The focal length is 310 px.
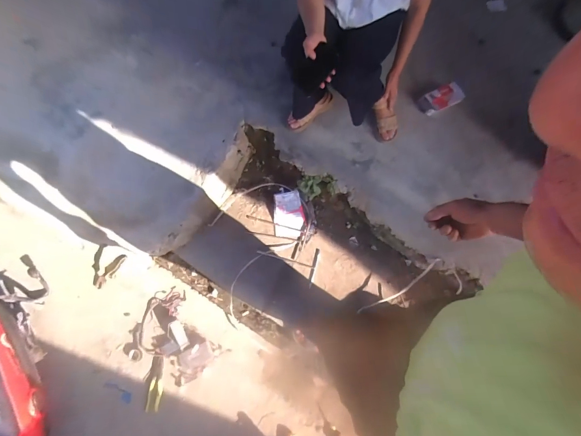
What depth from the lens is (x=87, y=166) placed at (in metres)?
1.458

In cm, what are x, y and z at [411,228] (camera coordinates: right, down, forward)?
(52.2, 4.7, 133.7)

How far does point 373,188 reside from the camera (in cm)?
136.0

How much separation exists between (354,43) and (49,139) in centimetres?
146.1

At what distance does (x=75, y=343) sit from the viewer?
4.273 ft

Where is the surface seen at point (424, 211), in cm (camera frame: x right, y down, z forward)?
(57.5, -2.8, 132.7)

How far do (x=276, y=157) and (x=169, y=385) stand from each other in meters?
1.094

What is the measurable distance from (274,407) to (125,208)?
1.084m

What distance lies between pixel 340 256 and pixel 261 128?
27.75 inches

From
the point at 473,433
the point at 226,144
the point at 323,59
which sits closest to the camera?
the point at 473,433

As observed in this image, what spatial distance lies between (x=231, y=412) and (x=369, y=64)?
1436 millimetres

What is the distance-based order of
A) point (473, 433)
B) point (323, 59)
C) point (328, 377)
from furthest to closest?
point (328, 377) → point (323, 59) → point (473, 433)

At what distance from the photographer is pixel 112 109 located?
1530mm

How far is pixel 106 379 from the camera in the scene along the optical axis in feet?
4.237

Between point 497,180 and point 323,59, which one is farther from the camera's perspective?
point 497,180

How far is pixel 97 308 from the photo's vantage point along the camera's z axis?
4.399 ft

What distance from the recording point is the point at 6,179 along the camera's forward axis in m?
1.545

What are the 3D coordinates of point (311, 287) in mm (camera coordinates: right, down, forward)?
(99, 319, 1421)

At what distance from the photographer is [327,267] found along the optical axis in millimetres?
1418

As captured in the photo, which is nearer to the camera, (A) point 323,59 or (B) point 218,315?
(A) point 323,59

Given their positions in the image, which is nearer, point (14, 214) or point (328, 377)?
point (328, 377)

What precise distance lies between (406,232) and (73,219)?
1.526 m

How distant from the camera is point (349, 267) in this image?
1.452 meters
